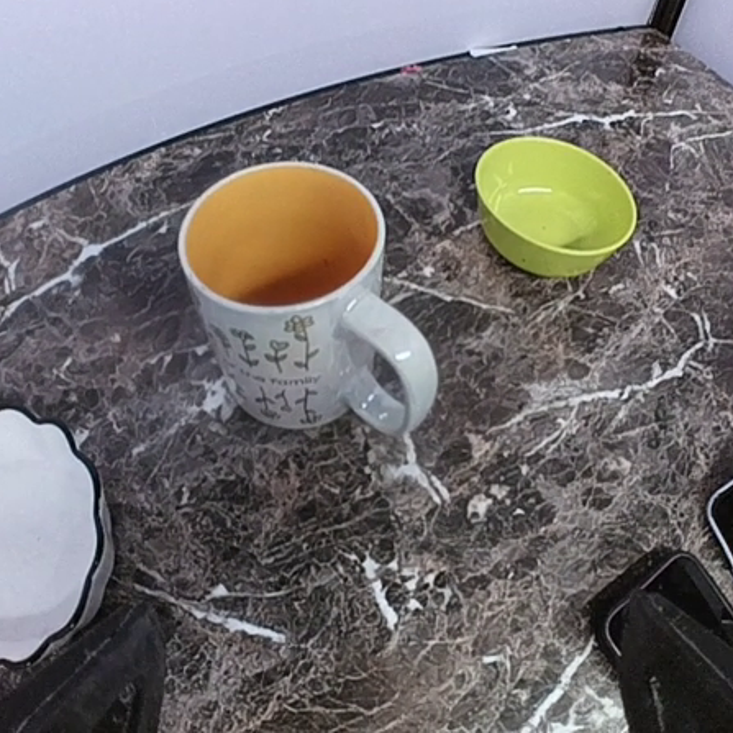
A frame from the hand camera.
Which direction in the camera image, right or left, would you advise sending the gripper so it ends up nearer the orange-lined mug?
left
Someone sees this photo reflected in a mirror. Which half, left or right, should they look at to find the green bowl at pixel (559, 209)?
left
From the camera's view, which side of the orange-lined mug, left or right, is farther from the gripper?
left
